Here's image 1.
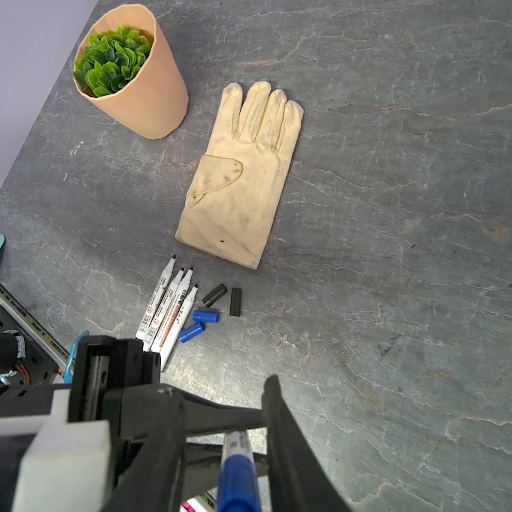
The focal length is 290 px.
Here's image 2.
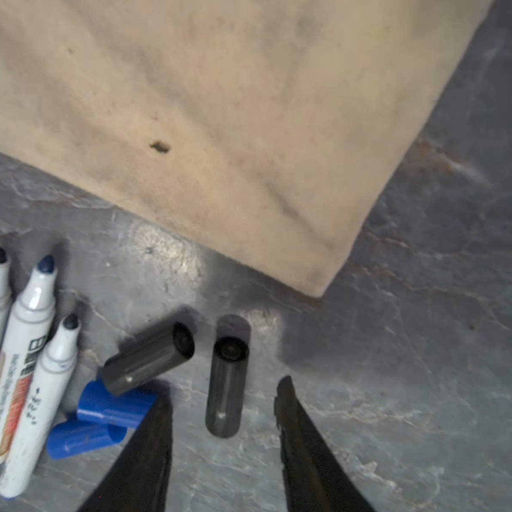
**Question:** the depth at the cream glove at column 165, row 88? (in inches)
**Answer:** 2.9 inches

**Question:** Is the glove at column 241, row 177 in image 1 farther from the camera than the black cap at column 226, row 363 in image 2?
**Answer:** yes

